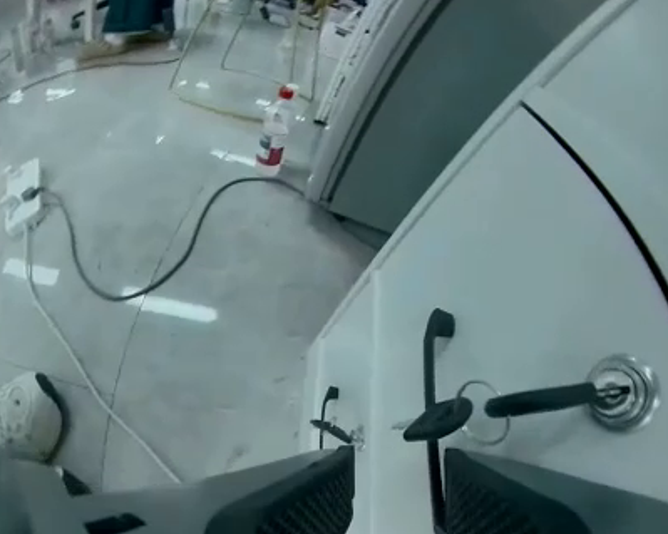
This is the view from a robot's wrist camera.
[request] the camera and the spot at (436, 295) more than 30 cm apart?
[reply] No
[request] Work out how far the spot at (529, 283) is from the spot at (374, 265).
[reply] Roughly 16.4 cm
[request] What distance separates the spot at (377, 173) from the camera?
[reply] Roughly 55.4 cm
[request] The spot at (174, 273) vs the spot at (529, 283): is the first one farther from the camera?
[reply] Yes
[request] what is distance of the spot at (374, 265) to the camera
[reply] Roughly 24.1 cm
